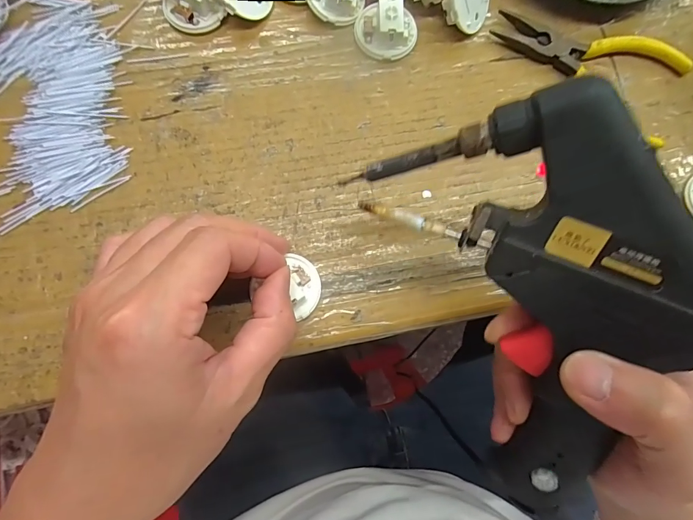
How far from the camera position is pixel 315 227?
22.6 centimetres

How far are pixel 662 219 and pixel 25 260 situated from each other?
0.961ft

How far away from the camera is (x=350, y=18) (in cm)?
24.4

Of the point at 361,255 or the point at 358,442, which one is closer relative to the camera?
the point at 361,255

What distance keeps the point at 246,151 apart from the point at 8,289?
0.149 metres

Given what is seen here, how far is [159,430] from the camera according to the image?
130 mm

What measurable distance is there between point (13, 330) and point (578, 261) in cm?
27.4

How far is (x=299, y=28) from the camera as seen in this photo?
24.5cm

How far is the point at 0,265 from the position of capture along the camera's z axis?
208 millimetres

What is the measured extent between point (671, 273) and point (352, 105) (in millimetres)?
181

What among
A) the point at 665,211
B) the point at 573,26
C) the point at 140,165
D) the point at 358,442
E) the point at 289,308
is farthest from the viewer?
the point at 358,442

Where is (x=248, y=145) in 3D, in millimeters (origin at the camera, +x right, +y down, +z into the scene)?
(-58, -68, 231)

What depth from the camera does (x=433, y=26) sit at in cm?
25.1

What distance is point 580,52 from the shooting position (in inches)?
9.74

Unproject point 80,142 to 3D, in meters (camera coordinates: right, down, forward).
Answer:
(-0.151, -0.066, 0.220)

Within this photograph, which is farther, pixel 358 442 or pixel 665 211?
pixel 358 442

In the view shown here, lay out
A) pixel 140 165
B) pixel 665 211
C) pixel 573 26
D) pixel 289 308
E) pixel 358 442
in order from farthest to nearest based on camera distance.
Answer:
1. pixel 358 442
2. pixel 573 26
3. pixel 140 165
4. pixel 289 308
5. pixel 665 211

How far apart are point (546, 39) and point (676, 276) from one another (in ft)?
0.604

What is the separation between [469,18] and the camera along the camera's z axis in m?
0.242

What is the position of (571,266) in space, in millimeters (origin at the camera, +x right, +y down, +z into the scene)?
(84, 2, 144)

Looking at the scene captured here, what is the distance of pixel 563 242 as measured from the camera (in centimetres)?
14.2

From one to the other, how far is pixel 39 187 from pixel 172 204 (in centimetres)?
7.1

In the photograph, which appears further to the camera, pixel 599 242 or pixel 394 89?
pixel 394 89
